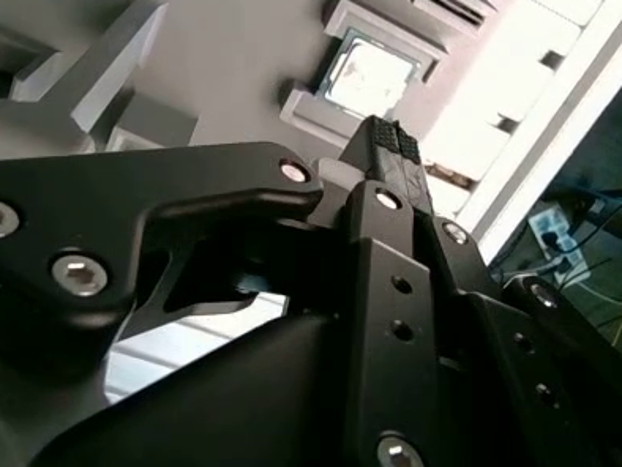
<question>distance the cpu at (370, 71) and point (588, 63)
[centimeters]</question>
<answer>Looks like 11.4 cm.</answer>
<question>From the camera, how far is the cpu at (370, 71) (centimeters)?</question>
<answer>28.6 cm, roughly.</answer>
<question>Give me the direct distance from point (234, 81) to point (193, 207). [centimeters]</question>
<answer>Just about 22.1 cm.</answer>
<question>Is the distance from the camera to point (442, 19) smaller than the distance from the camera to point (588, 63)? Write 1 for yes and 0 for no.</question>
<answer>1</answer>
<question>Which is nearer in depth, point (352, 49) or point (193, 207)?</question>
<answer>Point (193, 207) is closest.</answer>
<question>What's the spatial distance between point (442, 19) and point (29, 114) (centimeters)?</question>
<answer>About 17.1 cm apart.</answer>
